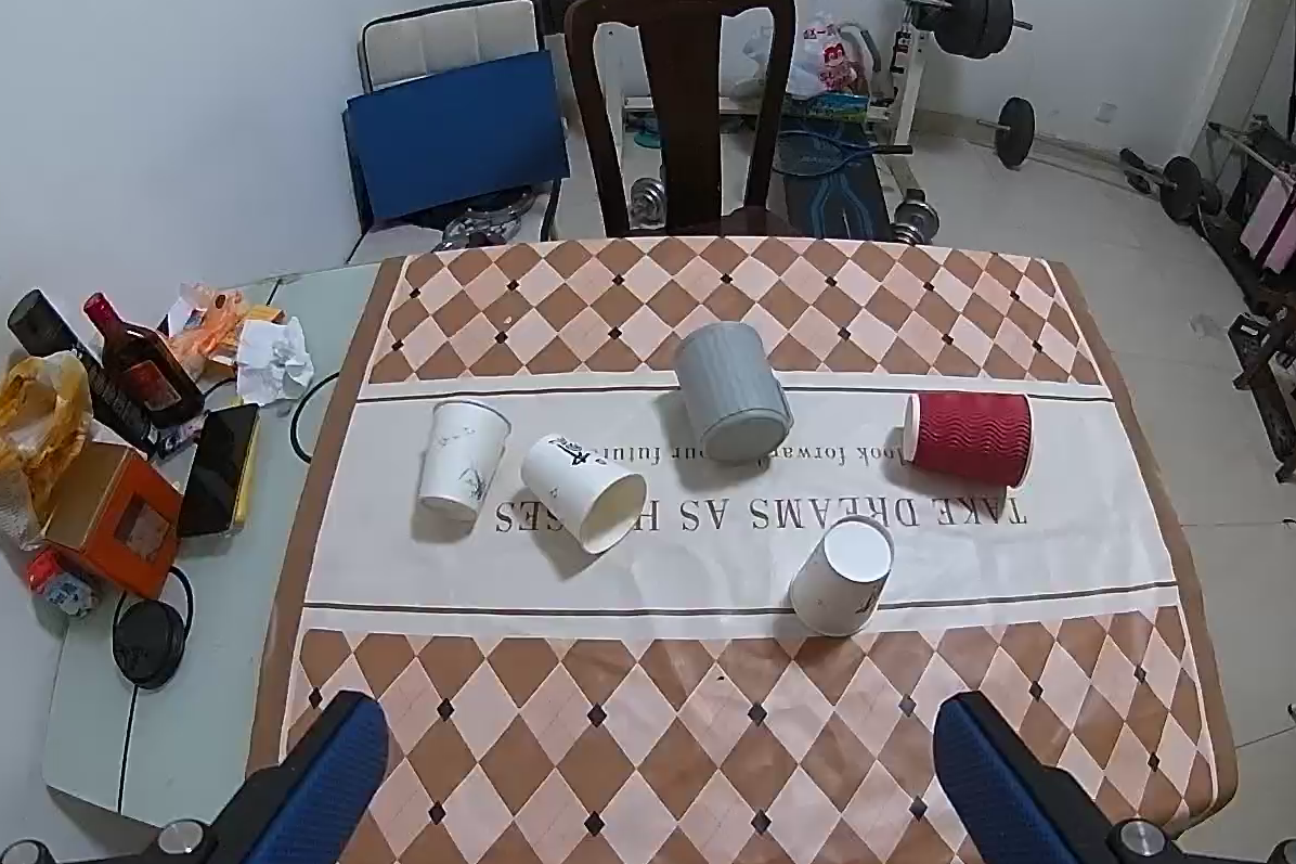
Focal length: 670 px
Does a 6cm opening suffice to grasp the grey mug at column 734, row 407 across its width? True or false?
False.
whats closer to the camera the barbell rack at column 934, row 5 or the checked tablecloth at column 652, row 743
checked tablecloth
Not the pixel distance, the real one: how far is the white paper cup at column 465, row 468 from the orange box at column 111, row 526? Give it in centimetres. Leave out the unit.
35.3
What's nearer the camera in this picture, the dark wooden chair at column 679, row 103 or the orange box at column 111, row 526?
orange box
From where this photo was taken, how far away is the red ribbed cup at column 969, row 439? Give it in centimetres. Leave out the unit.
52.1
